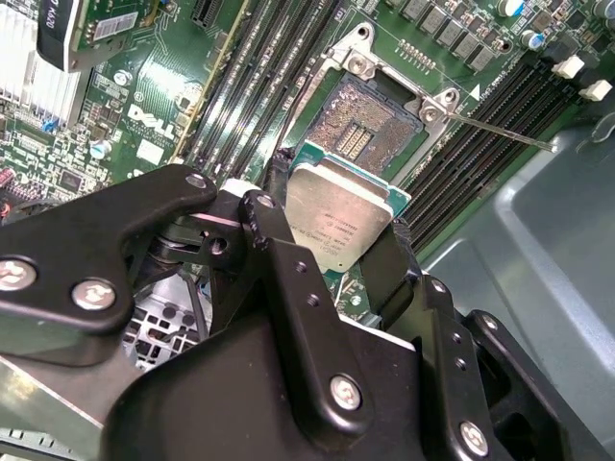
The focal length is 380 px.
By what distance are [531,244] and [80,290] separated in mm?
201

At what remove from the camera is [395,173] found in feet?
0.727

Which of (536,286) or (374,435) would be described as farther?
(536,286)

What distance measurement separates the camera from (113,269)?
0.067 m

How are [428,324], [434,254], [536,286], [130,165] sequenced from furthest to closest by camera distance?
[434,254] > [130,165] > [536,286] > [428,324]

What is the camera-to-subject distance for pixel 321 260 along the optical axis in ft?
0.522

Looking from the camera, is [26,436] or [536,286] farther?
[26,436]

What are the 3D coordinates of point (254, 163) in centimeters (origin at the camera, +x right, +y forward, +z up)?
(-3.0, 21.9, 3.7)

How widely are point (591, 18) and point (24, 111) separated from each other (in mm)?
291

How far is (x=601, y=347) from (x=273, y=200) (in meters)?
0.136

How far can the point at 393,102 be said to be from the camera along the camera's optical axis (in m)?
0.197

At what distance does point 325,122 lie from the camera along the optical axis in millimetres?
204

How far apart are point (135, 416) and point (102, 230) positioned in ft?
0.122

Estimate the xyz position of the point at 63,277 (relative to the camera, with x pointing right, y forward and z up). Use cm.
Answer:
(-3.9, 6.1, -0.8)

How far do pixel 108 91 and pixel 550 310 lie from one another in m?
0.241

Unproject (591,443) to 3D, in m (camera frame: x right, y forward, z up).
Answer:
(0.064, 0.085, -0.048)

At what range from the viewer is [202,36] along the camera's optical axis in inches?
7.23

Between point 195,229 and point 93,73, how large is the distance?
0.148m

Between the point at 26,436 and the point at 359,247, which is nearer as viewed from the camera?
the point at 359,247

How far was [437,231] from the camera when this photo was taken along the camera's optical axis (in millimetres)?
241

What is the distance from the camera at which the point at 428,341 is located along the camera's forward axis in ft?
0.306

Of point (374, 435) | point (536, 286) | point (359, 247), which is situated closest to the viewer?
point (374, 435)

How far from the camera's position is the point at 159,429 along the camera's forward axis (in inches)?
1.99
